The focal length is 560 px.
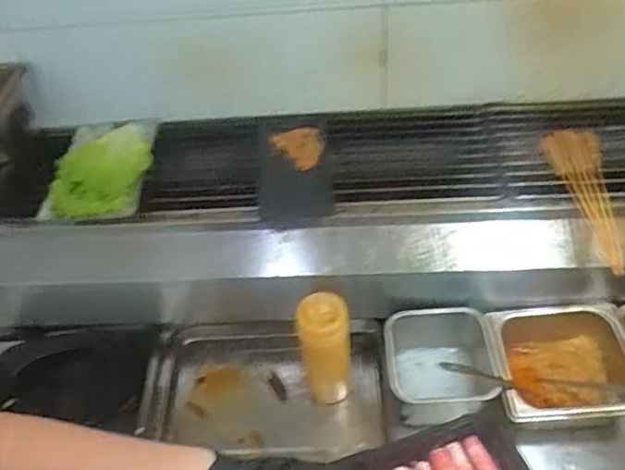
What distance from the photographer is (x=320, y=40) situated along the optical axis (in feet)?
3.109

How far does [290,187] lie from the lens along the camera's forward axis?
773mm

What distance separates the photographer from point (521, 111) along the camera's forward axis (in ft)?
2.707

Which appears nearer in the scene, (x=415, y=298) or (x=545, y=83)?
(x=415, y=298)

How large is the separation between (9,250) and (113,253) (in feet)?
0.498

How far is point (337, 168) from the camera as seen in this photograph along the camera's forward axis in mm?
787

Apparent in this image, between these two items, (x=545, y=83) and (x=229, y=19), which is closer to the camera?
(x=229, y=19)

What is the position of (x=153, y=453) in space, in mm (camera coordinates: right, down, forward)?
(-122, 167, 424)

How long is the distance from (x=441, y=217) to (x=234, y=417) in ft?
1.362

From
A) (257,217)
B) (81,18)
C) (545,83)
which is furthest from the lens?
(545,83)

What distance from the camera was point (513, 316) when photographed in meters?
0.772

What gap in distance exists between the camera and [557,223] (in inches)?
28.52

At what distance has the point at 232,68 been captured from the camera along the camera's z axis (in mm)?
1005

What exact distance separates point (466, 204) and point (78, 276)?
0.543 m

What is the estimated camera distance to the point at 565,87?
3.052 ft

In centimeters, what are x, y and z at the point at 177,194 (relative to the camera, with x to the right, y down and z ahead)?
(-19.0, -5.7, 78.8)

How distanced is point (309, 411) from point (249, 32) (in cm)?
60.0

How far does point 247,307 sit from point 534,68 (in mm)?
600

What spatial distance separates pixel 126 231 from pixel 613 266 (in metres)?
0.646

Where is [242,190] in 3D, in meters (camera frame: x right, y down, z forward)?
(-0.097, -0.062, 0.773)

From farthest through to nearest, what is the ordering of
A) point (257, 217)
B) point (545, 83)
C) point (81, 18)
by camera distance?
1. point (545, 83)
2. point (81, 18)
3. point (257, 217)

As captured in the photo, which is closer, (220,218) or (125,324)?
(220,218)

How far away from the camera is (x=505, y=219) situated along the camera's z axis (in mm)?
734
